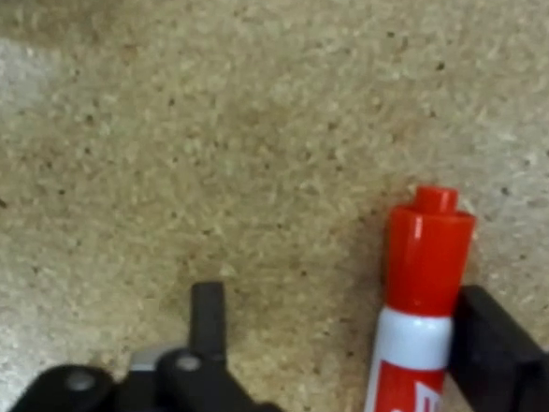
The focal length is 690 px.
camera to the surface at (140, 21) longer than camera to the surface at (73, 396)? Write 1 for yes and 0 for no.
1

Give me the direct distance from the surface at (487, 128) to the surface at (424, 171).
0.017 m.

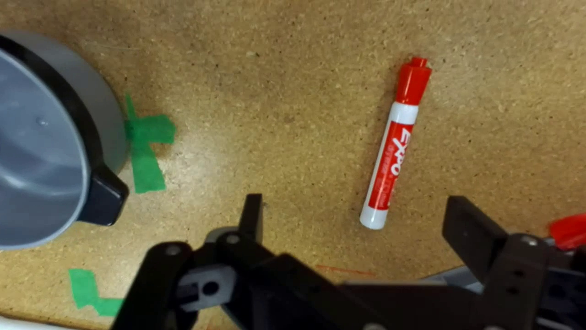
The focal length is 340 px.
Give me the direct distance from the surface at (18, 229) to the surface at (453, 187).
0.304 m.

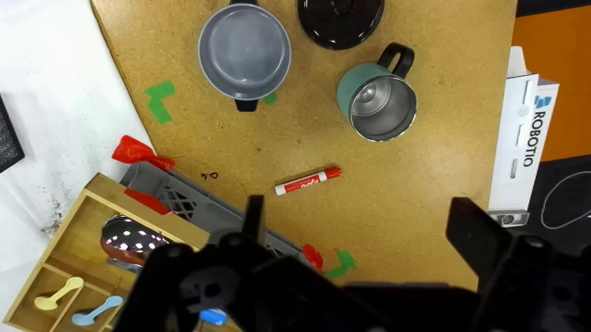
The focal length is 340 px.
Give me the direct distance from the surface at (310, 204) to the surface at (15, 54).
0.513 m.

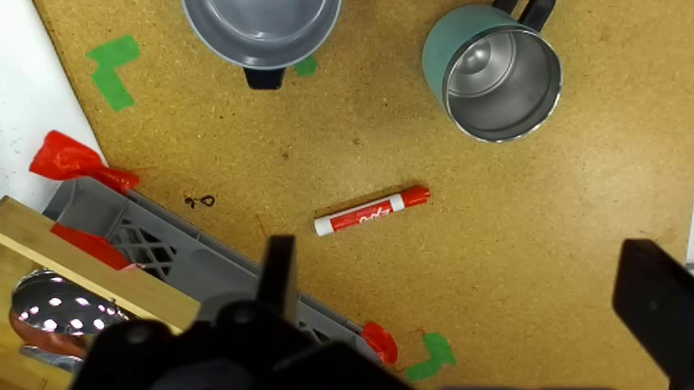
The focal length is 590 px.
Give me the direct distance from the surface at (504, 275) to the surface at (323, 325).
0.209 m.

